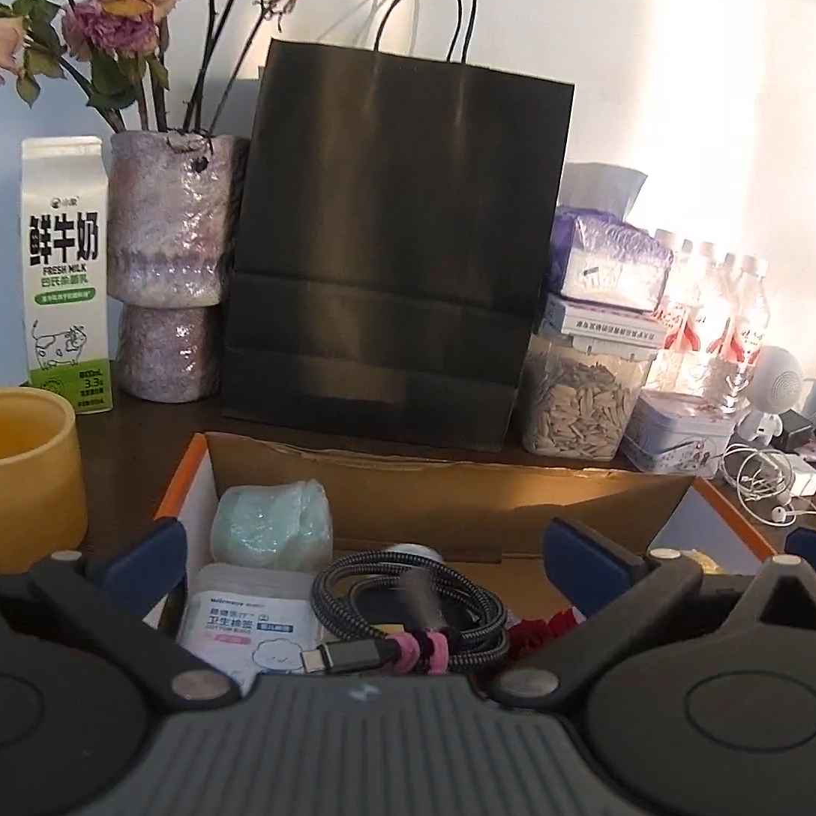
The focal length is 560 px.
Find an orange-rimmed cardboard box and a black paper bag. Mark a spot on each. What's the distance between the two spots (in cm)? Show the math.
Orange-rimmed cardboard box: pixel (445, 495), depth: about 32.2 cm
Black paper bag: pixel (393, 244), depth: about 44.0 cm
Offset across the image: about 17.9 cm
Depth offset = 44.0 - 32.2 = 11.8 cm
Distance = sqrt(offset across the image^2 + depth offset^2) = sqrt(17.9^2 + 11.8^2) = 21.4 cm
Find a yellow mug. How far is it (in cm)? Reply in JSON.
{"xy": [3, 476], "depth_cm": 23.3}
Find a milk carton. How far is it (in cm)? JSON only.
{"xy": [67, 274], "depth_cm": 38.9}
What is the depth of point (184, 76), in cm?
46.4
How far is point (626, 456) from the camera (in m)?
0.506
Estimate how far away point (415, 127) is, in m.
0.411
